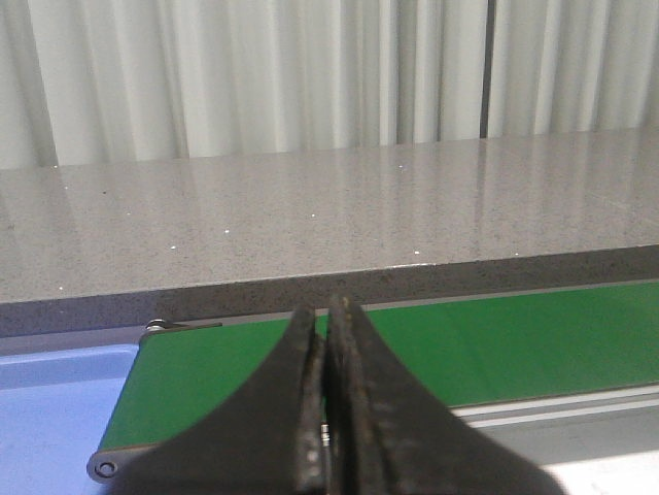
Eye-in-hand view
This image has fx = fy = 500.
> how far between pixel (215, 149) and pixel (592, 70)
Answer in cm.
87
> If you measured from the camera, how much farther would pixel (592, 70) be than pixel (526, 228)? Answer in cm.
51
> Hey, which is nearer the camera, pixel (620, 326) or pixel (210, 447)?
pixel (210, 447)
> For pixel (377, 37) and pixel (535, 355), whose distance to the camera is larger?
pixel (377, 37)
